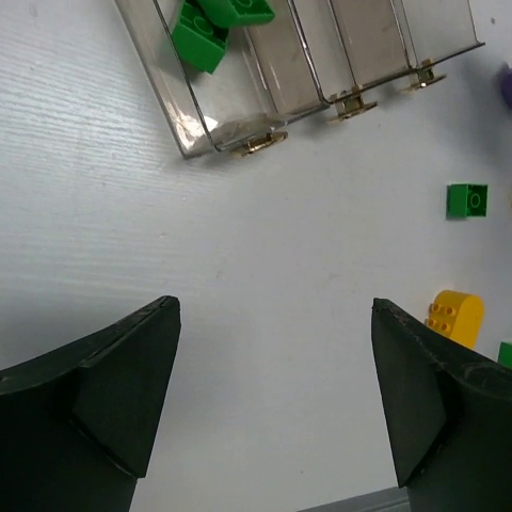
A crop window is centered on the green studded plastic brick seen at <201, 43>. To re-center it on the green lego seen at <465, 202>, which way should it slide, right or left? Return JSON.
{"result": "right"}
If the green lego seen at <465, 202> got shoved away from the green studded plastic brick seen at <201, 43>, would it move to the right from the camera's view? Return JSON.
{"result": "yes"}
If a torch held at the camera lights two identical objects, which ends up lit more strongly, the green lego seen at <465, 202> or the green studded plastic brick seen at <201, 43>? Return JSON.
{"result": "the green studded plastic brick"}
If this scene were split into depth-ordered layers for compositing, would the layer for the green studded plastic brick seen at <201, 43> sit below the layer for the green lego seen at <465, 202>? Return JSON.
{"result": "no"}
